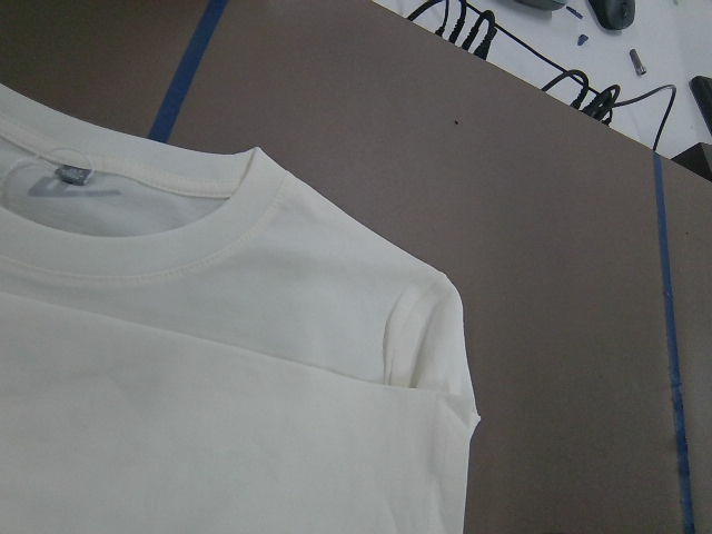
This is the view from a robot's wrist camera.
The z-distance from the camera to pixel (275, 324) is 28.0 centimeters.
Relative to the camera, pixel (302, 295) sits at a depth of 29.2 centimeters.
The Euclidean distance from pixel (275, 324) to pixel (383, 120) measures 17.1 centimeters.
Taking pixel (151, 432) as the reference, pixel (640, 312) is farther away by 17.0 centimeters.
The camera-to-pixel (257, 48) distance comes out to 34.1 centimeters.
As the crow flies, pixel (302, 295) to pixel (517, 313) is 15.4 centimeters.
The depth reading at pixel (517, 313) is 35.3 centimeters.
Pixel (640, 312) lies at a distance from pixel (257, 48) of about 34.5 centimeters.
